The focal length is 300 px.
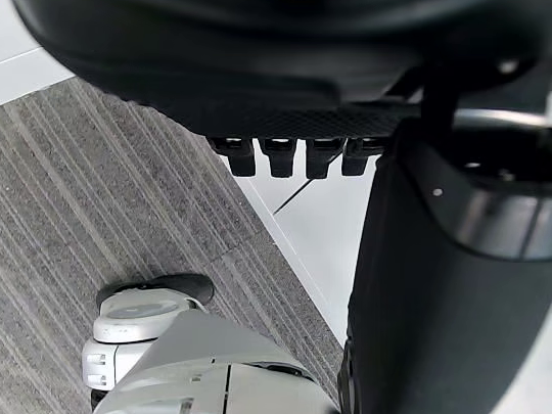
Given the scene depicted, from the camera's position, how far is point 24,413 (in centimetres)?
50.3

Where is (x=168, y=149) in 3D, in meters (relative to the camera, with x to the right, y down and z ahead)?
(-0.214, -0.113, 0.641)

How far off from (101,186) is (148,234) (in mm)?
123

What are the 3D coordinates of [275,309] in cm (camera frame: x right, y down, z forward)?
(0.0, 21.2, 61.1)

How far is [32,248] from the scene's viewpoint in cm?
56.0

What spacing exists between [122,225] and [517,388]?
2.035 feet

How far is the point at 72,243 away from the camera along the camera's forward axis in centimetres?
57.3

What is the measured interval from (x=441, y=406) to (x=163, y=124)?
68.2cm

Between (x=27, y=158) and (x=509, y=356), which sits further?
(x=27, y=158)

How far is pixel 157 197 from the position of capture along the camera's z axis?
618 millimetres

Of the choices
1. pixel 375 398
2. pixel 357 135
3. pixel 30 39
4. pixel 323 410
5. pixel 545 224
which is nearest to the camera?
pixel 545 224

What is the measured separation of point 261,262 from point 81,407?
0.39 m

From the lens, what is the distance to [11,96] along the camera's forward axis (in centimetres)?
57.9

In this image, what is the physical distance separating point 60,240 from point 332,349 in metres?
0.56

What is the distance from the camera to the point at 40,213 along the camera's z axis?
575mm

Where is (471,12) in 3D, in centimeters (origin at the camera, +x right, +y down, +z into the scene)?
(2.7, -2.6, 4.1)

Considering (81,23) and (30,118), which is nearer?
(81,23)

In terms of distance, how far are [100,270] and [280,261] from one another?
33.2 cm

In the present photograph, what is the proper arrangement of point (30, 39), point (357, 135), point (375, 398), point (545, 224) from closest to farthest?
1. point (545, 224)
2. point (375, 398)
3. point (357, 135)
4. point (30, 39)

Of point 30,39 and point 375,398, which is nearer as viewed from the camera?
point 375,398

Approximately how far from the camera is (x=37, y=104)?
2.012 ft

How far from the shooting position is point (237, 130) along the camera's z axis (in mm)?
81

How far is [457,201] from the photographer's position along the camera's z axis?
1.55 inches
